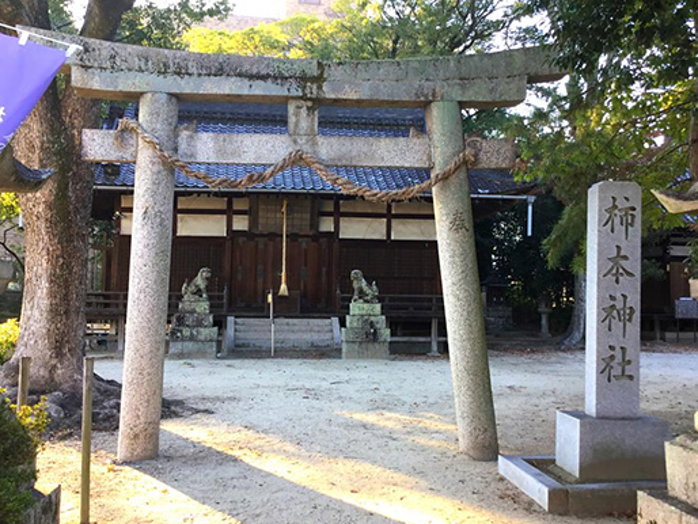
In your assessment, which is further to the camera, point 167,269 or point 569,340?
point 569,340

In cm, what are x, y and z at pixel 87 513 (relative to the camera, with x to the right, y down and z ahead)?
(-175, 169, 428)

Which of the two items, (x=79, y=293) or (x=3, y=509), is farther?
(x=79, y=293)

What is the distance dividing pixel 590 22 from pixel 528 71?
2.71ft

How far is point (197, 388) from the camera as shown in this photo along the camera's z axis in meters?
10.3

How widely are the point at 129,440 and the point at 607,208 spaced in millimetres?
4660

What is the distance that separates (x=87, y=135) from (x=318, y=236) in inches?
460

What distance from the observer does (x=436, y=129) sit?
251 inches

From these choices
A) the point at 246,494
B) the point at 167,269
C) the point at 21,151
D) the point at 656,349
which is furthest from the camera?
the point at 656,349

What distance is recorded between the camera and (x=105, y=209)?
18126mm

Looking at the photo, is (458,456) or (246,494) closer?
(246,494)

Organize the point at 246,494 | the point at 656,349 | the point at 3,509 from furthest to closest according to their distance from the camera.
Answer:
1. the point at 656,349
2. the point at 246,494
3. the point at 3,509

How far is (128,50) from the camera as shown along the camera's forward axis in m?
5.87

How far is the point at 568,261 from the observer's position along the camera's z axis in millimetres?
20471

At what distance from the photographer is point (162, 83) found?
5.96 metres

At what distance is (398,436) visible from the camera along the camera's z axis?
722cm

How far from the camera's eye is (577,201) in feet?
31.7

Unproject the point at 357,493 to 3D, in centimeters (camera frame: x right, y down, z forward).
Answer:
(7, 185, 517)

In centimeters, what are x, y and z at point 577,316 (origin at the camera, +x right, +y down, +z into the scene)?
(681, 163, 1930)

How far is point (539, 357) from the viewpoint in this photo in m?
16.2

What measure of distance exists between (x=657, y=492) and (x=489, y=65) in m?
4.18

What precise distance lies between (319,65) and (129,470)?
413cm

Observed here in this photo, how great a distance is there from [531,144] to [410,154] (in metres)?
2.68
